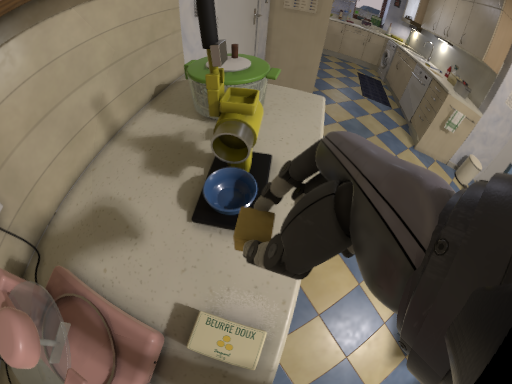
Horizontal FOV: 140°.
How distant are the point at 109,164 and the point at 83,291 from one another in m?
0.34

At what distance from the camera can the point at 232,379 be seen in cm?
22.7

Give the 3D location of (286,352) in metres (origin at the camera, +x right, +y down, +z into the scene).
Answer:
(0.167, 0.880, 0.906)

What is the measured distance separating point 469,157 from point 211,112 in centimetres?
298.1

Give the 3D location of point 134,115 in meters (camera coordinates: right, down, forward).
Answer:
(-0.400, -0.252, 0.578)

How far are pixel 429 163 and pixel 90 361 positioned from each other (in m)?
2.98

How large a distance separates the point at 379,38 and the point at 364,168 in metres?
4.96

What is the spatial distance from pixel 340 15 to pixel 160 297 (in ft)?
17.42

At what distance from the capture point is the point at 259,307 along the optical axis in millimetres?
300

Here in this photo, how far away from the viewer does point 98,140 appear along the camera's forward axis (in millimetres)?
461

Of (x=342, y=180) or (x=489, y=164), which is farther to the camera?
(x=489, y=164)

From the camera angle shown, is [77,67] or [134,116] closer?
[77,67]

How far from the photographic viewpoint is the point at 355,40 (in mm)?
3211

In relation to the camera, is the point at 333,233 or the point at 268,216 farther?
the point at 268,216

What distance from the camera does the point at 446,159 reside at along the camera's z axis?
189.7 centimetres

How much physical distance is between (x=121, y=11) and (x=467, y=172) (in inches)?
127.68

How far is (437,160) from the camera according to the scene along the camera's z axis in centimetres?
196.8

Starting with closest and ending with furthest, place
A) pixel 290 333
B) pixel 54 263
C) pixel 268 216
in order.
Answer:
1. pixel 268 216
2. pixel 54 263
3. pixel 290 333

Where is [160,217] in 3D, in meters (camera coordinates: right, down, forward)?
(-0.188, 0.050, 0.381)

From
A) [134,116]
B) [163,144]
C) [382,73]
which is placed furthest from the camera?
[382,73]

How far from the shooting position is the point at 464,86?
1.24 meters

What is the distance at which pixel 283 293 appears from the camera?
0.32 metres

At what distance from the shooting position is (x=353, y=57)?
3581 millimetres
